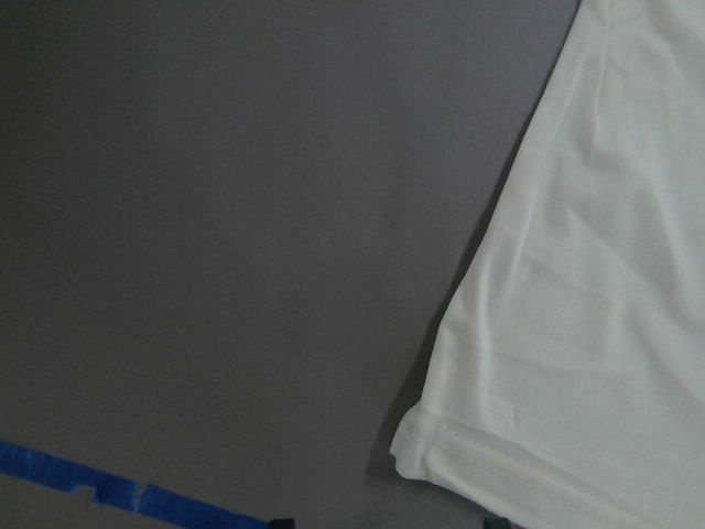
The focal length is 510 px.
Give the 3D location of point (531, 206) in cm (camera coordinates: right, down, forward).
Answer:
(6.5, -2.2, 18.7)

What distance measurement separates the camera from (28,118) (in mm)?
161

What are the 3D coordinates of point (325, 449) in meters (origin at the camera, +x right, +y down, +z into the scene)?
(-0.010, 0.064, 0.181)

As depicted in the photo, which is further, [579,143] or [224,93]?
[579,143]

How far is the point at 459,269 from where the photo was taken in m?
0.184

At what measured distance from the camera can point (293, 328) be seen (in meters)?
0.177

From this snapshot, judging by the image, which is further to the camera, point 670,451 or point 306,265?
point 670,451

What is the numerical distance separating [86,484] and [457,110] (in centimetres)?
17.9

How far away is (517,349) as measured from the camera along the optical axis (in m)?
0.190

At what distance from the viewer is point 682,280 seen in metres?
0.202

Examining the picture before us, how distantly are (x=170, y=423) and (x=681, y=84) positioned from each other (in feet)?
0.757

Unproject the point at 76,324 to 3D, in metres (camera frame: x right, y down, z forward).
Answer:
(-0.090, 0.019, 0.167)

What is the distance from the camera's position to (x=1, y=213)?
161 mm

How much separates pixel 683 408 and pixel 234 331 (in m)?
0.180

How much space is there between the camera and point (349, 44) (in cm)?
17.4

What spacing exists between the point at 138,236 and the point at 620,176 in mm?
178

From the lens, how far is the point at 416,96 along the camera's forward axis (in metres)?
0.178

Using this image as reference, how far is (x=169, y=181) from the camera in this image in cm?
16.8

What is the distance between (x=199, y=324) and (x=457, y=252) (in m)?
0.093

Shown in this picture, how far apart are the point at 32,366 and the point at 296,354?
0.085 metres
